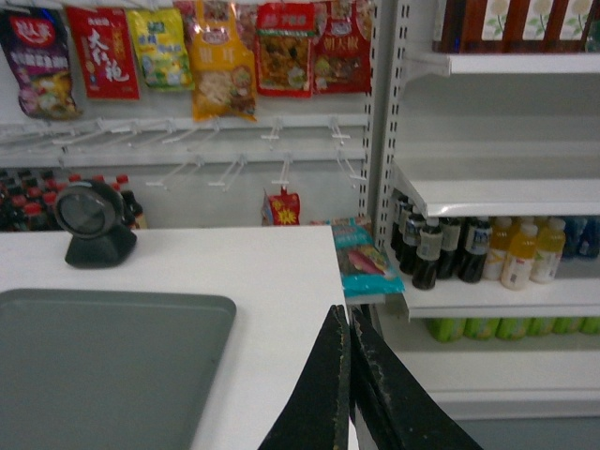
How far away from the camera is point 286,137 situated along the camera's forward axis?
1.066 m

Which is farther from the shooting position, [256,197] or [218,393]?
[256,197]

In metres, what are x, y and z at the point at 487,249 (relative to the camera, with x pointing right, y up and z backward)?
(0.481, -0.049, -0.995)

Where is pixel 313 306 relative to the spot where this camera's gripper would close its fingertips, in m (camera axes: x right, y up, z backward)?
(0.001, -0.077, -0.399)

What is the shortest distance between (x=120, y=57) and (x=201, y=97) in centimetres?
20.7

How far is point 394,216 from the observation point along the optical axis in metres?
1.176

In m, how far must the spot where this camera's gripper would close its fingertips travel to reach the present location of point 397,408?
0.037

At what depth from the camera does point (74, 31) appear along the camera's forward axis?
89.6 centimetres

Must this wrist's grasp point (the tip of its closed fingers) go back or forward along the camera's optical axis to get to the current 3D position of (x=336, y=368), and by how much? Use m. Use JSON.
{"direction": "back", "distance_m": 0.026}

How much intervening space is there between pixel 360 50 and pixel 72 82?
0.730 m

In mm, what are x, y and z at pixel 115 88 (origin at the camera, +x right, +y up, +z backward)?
(-486, 365, -953)

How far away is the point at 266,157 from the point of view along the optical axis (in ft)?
3.558

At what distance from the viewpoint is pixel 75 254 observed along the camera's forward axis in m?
0.574

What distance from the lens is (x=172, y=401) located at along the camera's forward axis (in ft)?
1.197

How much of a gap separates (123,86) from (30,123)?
292 mm

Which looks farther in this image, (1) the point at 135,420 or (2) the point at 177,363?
(2) the point at 177,363

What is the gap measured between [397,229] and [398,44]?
0.508 meters

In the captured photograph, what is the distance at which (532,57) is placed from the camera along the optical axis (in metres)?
0.642

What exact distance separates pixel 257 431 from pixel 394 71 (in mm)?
949

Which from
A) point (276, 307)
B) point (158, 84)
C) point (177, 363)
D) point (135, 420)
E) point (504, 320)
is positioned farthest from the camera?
point (504, 320)

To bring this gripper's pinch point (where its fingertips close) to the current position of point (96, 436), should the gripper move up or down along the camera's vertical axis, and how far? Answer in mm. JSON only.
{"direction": "down", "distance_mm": 162}

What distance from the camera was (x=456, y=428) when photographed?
63 mm

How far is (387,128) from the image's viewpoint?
1076 mm

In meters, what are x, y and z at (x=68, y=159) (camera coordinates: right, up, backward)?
(-0.676, 0.204, -1.062)

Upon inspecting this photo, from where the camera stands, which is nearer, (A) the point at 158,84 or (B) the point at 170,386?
(B) the point at 170,386

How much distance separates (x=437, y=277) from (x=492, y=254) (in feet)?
0.513

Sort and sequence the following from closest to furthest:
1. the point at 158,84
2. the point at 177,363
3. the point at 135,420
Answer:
the point at 135,420, the point at 177,363, the point at 158,84
